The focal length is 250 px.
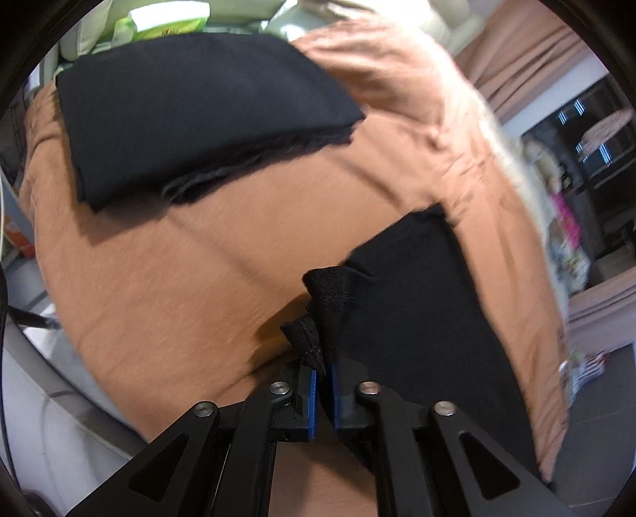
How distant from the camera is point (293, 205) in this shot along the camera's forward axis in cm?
18.3

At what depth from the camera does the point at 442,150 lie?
36.7 cm

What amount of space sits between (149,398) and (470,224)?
45.9 cm

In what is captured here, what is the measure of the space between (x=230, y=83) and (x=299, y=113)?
68 millimetres

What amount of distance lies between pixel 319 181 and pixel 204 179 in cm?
10.7

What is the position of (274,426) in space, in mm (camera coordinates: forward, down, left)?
(66, 48, 15)

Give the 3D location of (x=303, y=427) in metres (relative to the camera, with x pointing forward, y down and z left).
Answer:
(0.066, 0.048, 0.006)

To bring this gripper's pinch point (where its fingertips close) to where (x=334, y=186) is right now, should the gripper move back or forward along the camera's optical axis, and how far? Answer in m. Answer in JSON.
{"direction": "forward", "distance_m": 0.084}

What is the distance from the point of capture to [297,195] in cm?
18.9

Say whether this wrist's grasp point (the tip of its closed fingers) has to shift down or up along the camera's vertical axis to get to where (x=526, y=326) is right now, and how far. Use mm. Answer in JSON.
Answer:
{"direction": "down", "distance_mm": 76}

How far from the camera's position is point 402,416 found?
0.06 metres

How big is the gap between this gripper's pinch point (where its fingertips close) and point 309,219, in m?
0.10

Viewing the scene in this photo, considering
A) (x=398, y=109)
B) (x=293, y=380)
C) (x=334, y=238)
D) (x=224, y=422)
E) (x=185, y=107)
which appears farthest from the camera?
(x=398, y=109)

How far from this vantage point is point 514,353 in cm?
32.5

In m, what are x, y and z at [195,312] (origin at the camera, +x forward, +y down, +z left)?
(0.115, 0.020, 0.066)

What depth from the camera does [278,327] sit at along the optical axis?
0.14 metres

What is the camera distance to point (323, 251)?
0.592 ft

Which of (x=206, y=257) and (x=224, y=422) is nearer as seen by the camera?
(x=224, y=422)

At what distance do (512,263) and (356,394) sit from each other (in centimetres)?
48.9

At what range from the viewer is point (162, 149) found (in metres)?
0.10

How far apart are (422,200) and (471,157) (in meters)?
0.32

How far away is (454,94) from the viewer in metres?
0.46

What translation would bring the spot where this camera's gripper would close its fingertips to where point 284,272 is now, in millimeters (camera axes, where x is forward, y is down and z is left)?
(26, -36, 23)

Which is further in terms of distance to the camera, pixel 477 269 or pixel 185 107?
pixel 477 269

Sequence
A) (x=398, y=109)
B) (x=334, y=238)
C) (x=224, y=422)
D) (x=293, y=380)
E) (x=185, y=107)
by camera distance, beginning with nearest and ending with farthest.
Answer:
(x=224, y=422), (x=293, y=380), (x=185, y=107), (x=334, y=238), (x=398, y=109)

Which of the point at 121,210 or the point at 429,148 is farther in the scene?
the point at 429,148

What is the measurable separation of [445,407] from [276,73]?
0.955 feet
